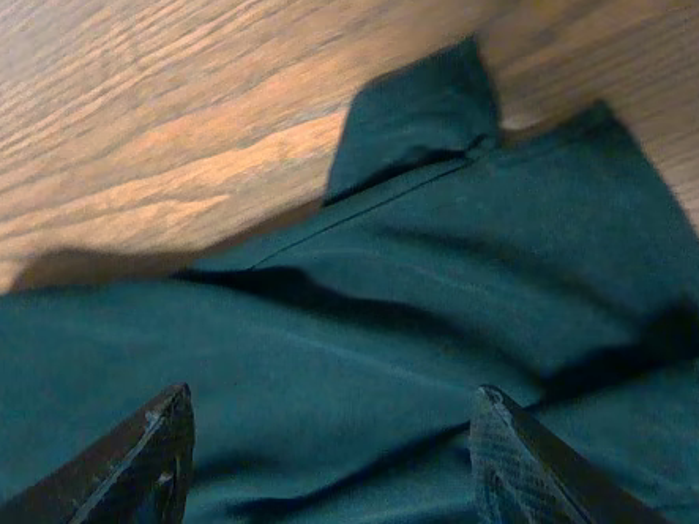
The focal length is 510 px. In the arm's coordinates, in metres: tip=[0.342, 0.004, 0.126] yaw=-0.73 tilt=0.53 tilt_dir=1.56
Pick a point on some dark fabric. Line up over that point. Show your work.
Dark fabric: at (500, 265)
Where the gripper would land: (448, 309)
Gap right in the image ≈ 0.022 m
Gap up in the image ≈ 0.019 m
Image right, in the arm's axes = (cos(yaw), sin(yaw)) = (cos(-0.73), sin(-0.73)) = (0.745, -0.667)
Image up, in the arm's axes = (-sin(yaw), cos(yaw)) = (0.667, 0.745)
Move = gap right × image right + gap up × image up = 0.022 × (0.745, -0.667) + 0.019 × (0.667, 0.745) = (0.029, -0.001) m
Goal = tip + move = (0.342, 0.004) + (0.029, -0.001) = (0.371, 0.003) m
Length of the move = √(0.029² + (-0.001)²) = 0.029 m
Lined up to begin with (within 0.02 m)? 0.029 ≥ 0.02, so no
